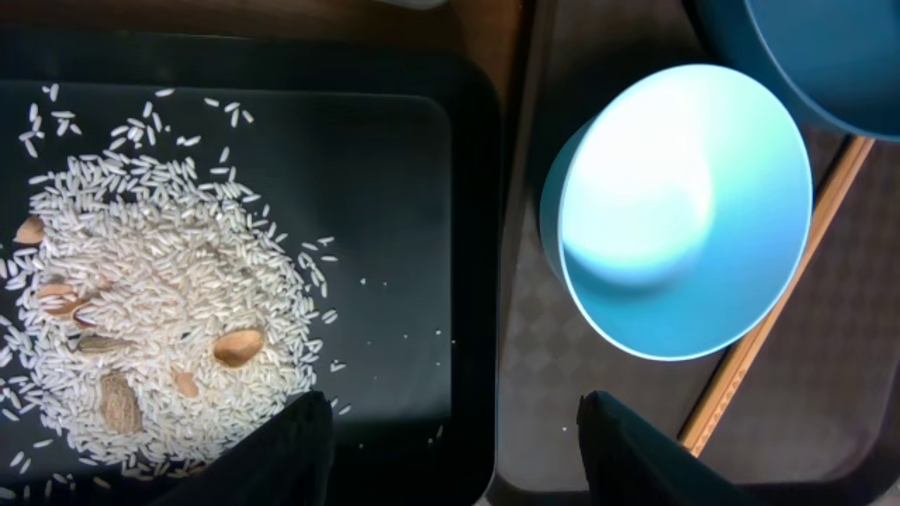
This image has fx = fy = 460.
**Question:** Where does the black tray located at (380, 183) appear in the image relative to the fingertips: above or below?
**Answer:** In the image, the black tray located at (380, 183) is above the fingertips.

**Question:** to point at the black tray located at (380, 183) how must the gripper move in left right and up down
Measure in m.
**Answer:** Move 0.031 meters to the left and 0.012 meters up.

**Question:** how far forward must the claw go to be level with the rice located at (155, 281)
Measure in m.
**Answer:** Around 0.086 meters to go.

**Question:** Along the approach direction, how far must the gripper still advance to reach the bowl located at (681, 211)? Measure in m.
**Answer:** Approximately 0.148 meters.

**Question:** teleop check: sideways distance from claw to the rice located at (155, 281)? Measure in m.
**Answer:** Looks like 0.118 meters to the left.

